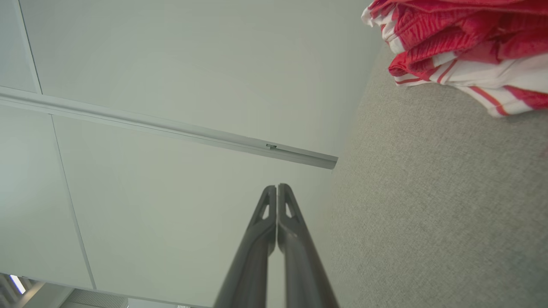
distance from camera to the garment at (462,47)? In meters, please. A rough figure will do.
0.14 m
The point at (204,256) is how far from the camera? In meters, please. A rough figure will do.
0.97 m
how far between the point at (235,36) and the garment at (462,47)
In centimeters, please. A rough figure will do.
59 cm
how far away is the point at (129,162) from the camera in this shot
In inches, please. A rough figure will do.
30 in
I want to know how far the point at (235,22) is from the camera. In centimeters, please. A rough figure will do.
58 cm
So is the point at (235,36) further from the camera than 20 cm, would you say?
Yes
